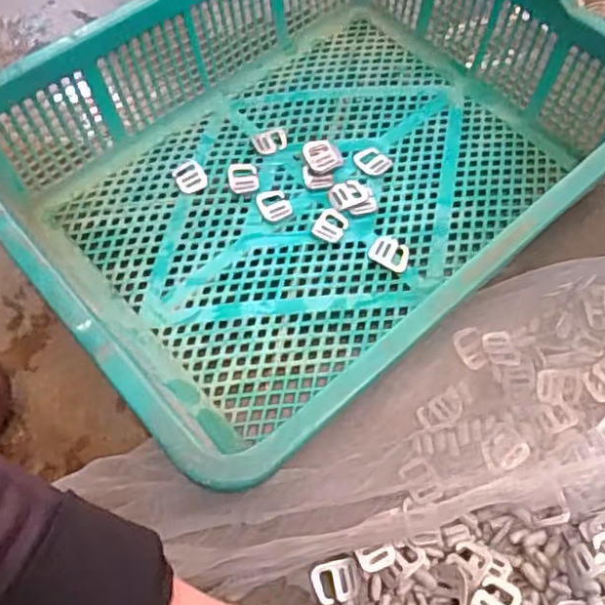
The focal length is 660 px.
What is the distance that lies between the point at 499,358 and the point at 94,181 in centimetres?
39.1

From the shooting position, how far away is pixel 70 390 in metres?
0.53

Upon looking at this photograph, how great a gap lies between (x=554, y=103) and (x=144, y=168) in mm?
390

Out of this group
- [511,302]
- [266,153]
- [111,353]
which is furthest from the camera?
[266,153]

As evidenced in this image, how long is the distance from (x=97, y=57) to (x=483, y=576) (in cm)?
49.3

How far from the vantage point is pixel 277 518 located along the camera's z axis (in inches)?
17.39

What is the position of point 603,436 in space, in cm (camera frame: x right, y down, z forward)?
(20.7, 9.2, 45.2)

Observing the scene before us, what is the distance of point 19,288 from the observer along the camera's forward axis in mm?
572

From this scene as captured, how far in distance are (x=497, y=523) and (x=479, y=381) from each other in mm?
107

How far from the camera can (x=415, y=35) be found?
697 mm

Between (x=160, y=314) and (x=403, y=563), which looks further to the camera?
(x=160, y=314)

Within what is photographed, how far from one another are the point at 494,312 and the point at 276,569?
0.26 metres

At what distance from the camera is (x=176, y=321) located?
54.7 centimetres

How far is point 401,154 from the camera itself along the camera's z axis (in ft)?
2.05

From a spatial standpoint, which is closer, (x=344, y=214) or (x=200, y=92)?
(x=344, y=214)

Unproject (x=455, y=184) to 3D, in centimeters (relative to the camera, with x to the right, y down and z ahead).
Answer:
(14.2, -11.0, 60.7)

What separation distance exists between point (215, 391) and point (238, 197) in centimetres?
17.9

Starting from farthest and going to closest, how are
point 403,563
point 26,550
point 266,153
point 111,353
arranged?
point 266,153 > point 403,563 > point 111,353 > point 26,550

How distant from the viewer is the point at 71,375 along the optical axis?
1.762ft

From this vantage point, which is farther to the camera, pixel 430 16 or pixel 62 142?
pixel 430 16

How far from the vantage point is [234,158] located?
24.28 inches

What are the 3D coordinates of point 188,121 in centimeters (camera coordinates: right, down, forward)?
(-11.0, -17.7, 64.2)

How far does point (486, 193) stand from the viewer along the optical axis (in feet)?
1.98
